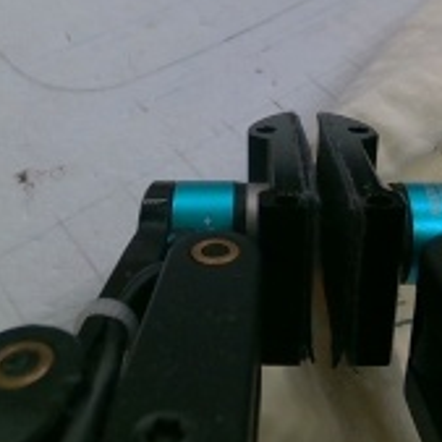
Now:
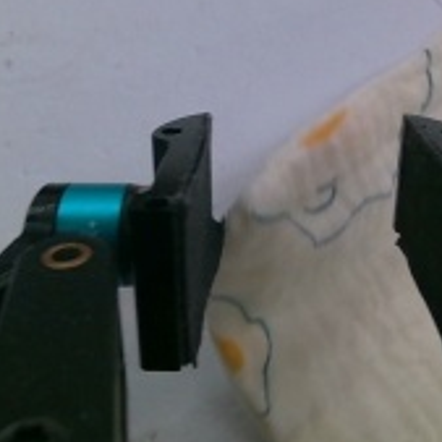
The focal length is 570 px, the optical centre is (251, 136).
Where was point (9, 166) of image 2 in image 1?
out of view
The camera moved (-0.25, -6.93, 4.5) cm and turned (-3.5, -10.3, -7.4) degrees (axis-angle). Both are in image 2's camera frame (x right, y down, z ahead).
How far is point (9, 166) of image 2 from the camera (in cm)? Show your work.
Same point in image 1: out of view, so can't triangulate
Depth ≈ 15.3 cm
